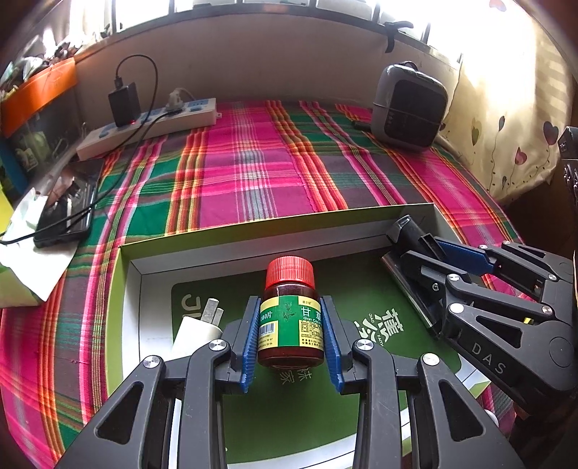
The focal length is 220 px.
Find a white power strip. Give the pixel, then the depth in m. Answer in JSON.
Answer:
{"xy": [158, 127], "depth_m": 0.252}

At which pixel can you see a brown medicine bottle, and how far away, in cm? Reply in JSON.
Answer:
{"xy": [291, 325], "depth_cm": 9.3}

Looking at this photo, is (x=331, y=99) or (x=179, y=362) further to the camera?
(x=331, y=99)

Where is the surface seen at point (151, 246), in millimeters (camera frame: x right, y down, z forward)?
(-83, 1, 117)

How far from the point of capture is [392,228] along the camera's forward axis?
6.27 inches

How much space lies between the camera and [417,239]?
142 millimetres

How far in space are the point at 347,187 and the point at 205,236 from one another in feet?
0.494

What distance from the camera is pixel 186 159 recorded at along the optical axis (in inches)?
8.62

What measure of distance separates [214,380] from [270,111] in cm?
38.4

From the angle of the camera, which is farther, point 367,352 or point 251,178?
point 251,178

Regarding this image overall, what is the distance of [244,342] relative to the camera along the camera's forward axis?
0.265 feet

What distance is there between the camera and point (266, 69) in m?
0.336

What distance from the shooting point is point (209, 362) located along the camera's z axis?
68 mm

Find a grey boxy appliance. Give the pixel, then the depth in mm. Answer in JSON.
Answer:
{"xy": [408, 105], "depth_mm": 236}

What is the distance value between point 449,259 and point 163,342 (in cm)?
20.1

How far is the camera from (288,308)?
3.88 inches

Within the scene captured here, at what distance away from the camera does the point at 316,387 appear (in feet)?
0.346

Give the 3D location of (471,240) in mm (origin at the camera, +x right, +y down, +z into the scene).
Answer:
(212, -5, 192)

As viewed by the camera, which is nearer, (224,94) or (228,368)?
(228,368)

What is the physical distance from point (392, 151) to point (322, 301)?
0.274m

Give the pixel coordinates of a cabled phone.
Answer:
(65, 213)

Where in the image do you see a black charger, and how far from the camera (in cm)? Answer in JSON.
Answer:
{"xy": [125, 103], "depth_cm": 21.7}

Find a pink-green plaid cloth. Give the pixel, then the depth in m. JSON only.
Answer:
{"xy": [253, 162], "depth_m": 0.224}
